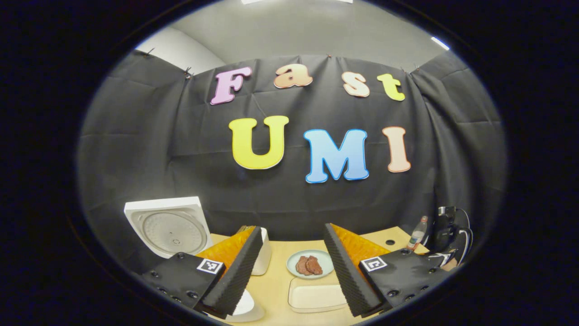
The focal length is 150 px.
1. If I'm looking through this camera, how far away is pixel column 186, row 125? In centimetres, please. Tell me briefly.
82.8 cm or so.
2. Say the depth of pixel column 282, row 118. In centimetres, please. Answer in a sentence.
The depth is 81.6 cm.
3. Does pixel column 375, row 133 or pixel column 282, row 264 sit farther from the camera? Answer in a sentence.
Pixel column 375, row 133 is farther.
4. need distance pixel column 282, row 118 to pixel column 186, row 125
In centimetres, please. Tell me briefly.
Somewhere around 72.0 cm.
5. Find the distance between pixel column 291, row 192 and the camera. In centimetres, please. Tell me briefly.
Close to 81.1 cm.
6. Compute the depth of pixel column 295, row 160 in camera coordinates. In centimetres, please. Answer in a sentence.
The depth is 81.0 cm.
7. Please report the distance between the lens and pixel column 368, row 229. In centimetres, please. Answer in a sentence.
The camera is 76.9 cm from pixel column 368, row 229.
